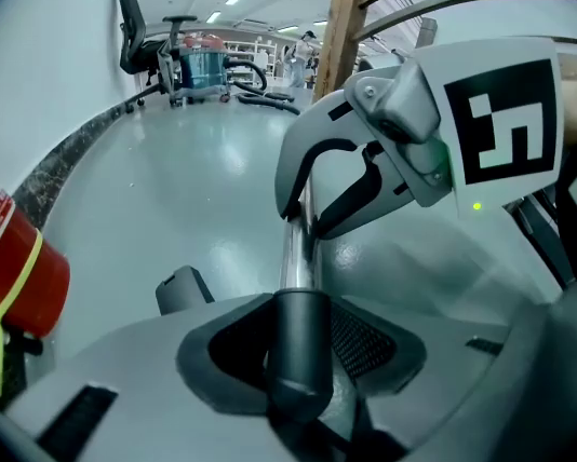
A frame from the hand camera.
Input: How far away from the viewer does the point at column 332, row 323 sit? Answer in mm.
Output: Approx. 94 mm.
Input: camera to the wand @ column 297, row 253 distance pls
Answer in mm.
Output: Approx. 115 mm.
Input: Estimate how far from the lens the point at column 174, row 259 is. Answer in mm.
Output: Approx. 168 mm.
